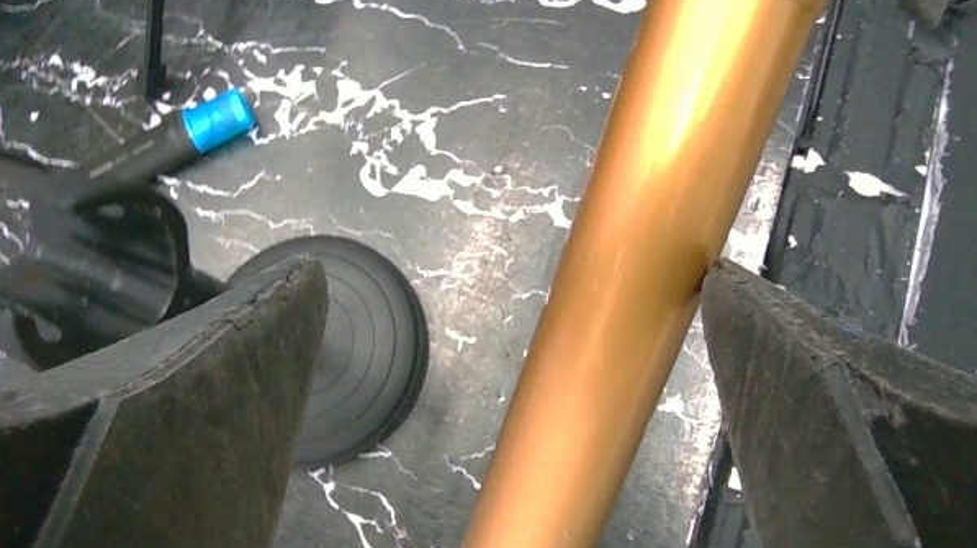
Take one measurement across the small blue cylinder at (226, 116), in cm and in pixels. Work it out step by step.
Real span ≈ 3.6 cm
Edges: (189, 135), (249, 105)
Apparent span = √((249 - 189)² + (135 - 105)²) = 67 px
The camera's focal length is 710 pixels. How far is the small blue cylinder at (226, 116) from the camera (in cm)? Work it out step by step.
Distance = focal length · real span / apparent span = 710 · 3.6 / 67 = 38.1 cm
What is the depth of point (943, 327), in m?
0.343
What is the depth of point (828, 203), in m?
0.369
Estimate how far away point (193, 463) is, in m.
0.088
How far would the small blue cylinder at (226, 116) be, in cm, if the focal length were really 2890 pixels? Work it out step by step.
Distance = focal length · real span / apparent span = 2890 · 3.6 / 67 = 155.3 cm
